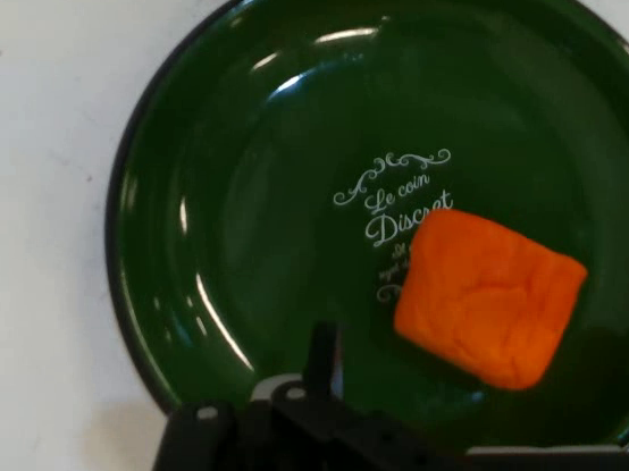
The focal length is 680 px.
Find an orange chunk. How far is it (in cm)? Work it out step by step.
Pixel: (488, 300)
Edge pixels: (410, 264), (561, 335)
Span in pixels = √((561 - 410)² + (335 - 264)²) = 167 px
Real span ≈ 5.5 cm
Depth = focal length × real span / span in pixels = 680 × 5.5 / 167 = 22.4 cm
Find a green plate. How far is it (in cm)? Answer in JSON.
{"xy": [371, 89], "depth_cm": 30.0}
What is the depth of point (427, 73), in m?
0.30
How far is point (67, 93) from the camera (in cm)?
30.3
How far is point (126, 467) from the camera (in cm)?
25.9
